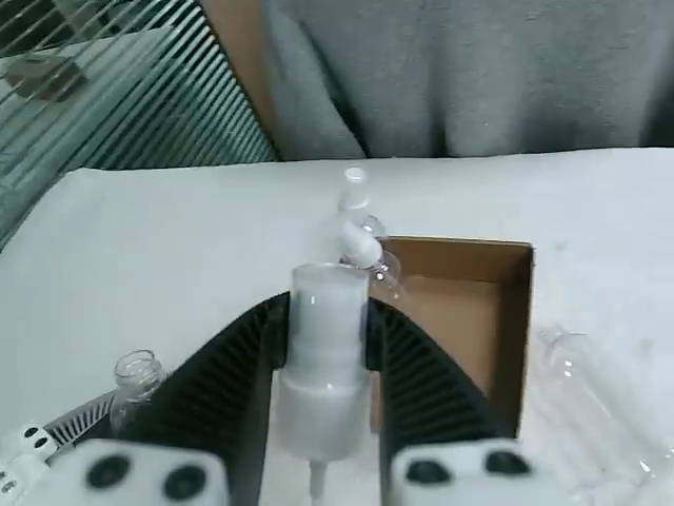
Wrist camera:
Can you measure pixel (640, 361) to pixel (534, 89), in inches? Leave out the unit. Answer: 10.0
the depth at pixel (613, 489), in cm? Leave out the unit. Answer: 29.9
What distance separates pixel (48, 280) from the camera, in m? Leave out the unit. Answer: 0.613
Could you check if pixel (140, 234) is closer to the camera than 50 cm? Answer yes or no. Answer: no
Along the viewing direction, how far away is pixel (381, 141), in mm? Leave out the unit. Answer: 555
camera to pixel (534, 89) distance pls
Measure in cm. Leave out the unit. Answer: 44.3
